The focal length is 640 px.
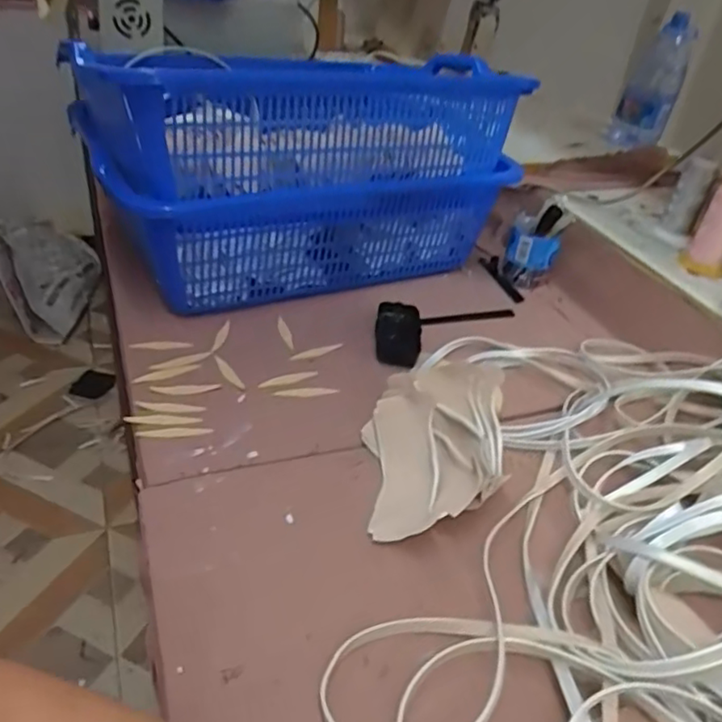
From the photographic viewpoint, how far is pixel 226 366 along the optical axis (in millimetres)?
702

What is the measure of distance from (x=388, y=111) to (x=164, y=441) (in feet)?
1.466

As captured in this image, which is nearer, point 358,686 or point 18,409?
point 358,686

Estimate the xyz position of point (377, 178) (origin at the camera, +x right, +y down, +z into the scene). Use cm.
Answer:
(1.9, -21.3, 74.4)

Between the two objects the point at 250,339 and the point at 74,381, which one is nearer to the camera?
the point at 250,339

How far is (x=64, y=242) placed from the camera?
1937 mm

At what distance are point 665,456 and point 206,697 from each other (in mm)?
440

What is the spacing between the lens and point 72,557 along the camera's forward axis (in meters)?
1.282

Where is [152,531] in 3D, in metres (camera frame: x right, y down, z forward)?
(-0.168, 0.137, 0.512)

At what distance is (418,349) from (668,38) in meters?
0.815

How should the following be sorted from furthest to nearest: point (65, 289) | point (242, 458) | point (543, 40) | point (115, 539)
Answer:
1. point (65, 289)
2. point (543, 40)
3. point (115, 539)
4. point (242, 458)

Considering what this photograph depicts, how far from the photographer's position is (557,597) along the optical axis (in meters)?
0.479

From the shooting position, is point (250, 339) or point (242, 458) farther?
point (250, 339)

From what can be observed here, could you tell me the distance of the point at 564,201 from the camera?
88.5 centimetres

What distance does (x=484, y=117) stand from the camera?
30.72 inches

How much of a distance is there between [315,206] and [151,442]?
32.3 cm

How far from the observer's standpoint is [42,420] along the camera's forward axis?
5.046 feet

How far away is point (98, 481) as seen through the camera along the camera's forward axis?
56.11 inches

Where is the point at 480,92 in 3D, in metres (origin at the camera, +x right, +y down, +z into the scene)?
(0.143, -0.323, 0.765)

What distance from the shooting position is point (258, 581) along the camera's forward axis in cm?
48.5

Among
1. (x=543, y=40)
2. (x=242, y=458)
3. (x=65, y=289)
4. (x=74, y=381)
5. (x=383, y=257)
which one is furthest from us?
(x=65, y=289)

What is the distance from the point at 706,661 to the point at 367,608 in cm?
22.2

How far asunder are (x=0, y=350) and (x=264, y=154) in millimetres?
1456
